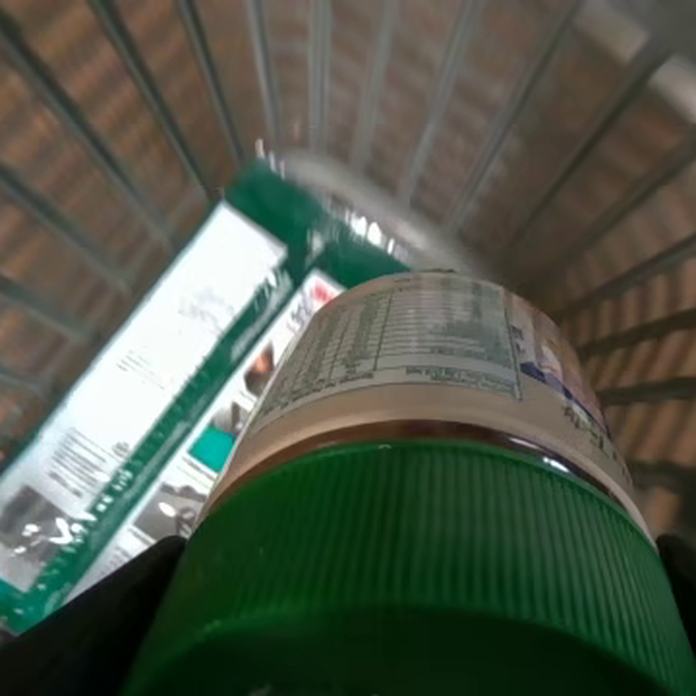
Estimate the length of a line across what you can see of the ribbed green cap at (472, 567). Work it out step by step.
True size ≈ 5.8 cm
Edge pixels: (180, 567), (660, 567)
Size in pixels = 660 - 180 = 480 px
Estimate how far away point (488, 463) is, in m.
0.073
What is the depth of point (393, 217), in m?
0.401
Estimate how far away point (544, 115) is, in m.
0.272
